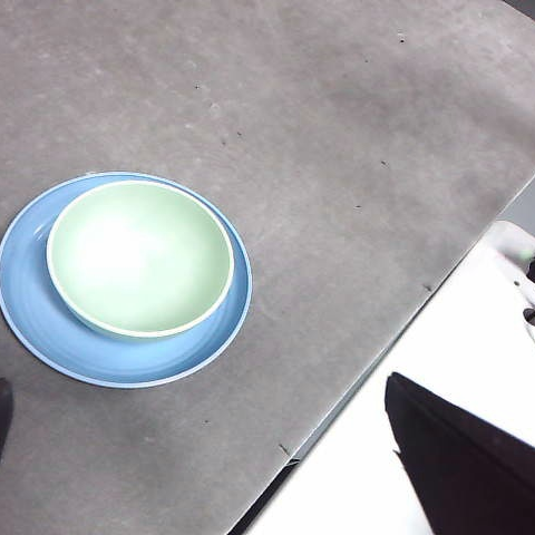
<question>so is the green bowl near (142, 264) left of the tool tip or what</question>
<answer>Yep.</answer>
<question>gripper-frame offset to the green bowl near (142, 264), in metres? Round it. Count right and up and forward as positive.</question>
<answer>-0.05, -0.08, 0.30</answer>
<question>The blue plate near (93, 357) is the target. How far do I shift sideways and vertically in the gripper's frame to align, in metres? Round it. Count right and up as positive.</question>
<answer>-0.08, -0.12</answer>
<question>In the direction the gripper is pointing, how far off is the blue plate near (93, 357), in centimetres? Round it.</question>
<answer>23</answer>
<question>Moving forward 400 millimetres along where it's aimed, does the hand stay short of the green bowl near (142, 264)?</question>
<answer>Nope.</answer>
